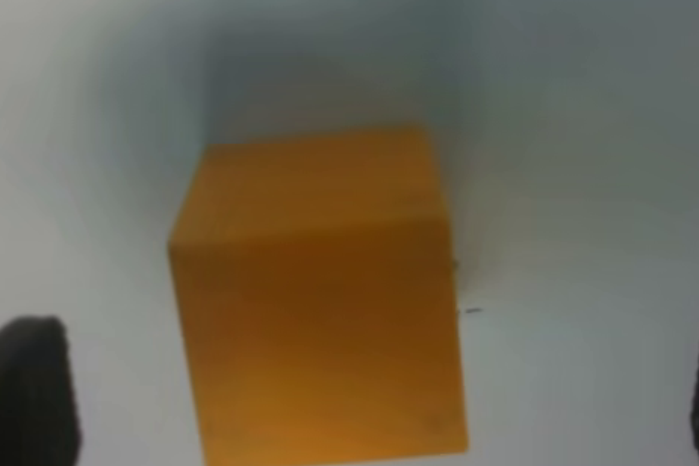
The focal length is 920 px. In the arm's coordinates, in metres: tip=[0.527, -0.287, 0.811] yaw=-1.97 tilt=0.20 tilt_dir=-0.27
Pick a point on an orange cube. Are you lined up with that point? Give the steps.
Orange cube: pixel (310, 241)
Where the gripper would land: (365, 350)
Error right in the image ≈ -0.008 m
Error up in the image ≈ 0.015 m
Image right, in the arm's axes = (cos(yaw), sin(yaw)) = (cos(-1.97), sin(-1.97)) = (-0.389, -0.921)
Image up, in the arm's axes = (-sin(yaw), cos(yaw)) = (0.921, -0.389)
Move = error right × image right + error up × image up = -0.008 × (-0.389, -0.921) + 0.015 × (0.921, -0.389) = (0.017, 0.002) m
Target = tip + move = (0.527, -0.287) + (0.017, 0.002) = (0.544, -0.285) m
Length of the move = √(0.017² + 0.002²) = 0.017 m
Lined up (within 0.02 m)? 0.017 < 0.02, so yes
